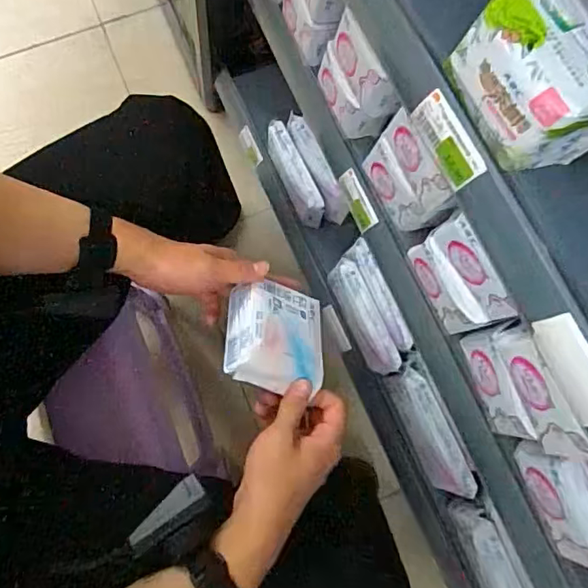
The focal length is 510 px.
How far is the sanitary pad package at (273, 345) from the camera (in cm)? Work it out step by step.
Edge pixels: (276, 281), (277, 395)
Real size ≈ 11.0 cm
Size in pixels = √((277 − 276)² + (395 − 281)²) = 114 px
Depth = focal length × real size / size in pixels = 510 × 11.0 / 114 = 49.2 cm
